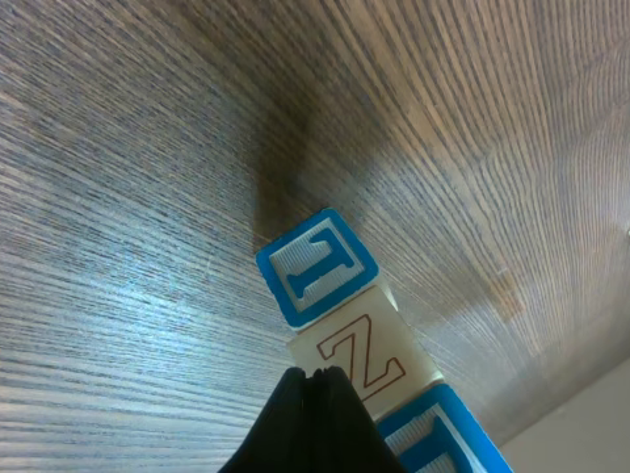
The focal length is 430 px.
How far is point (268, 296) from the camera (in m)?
0.152
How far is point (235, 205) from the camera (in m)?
0.117
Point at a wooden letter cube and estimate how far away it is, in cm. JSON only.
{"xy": [361, 340], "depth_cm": 10.7}
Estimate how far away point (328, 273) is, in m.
0.118
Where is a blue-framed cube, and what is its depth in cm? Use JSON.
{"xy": [318, 267], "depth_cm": 12.0}
